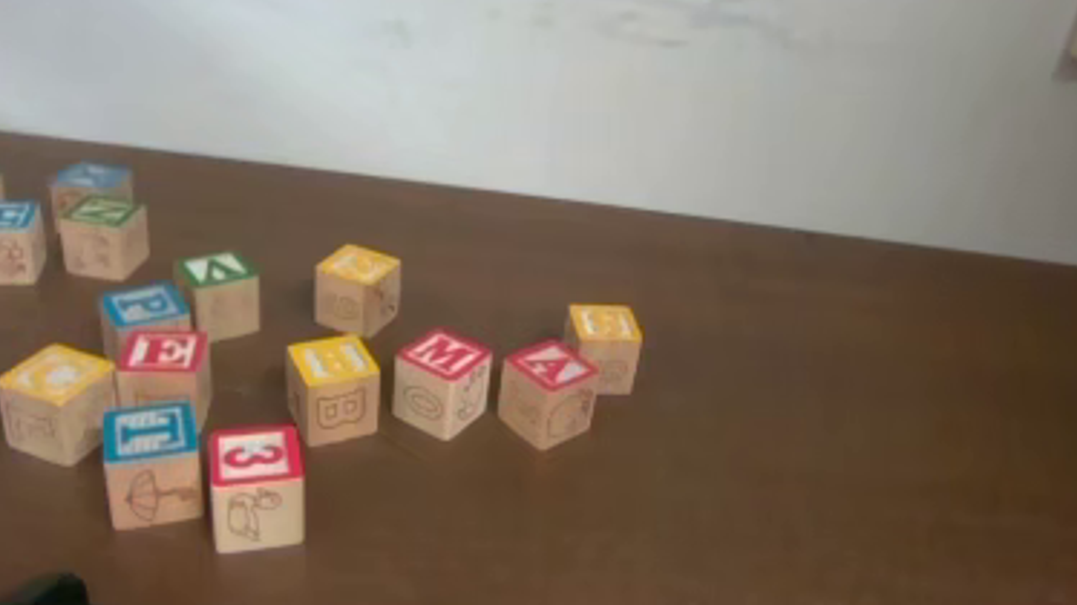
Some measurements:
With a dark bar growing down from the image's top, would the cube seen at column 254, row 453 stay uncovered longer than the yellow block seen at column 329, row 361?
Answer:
Yes
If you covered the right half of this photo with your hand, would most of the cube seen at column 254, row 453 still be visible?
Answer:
Yes
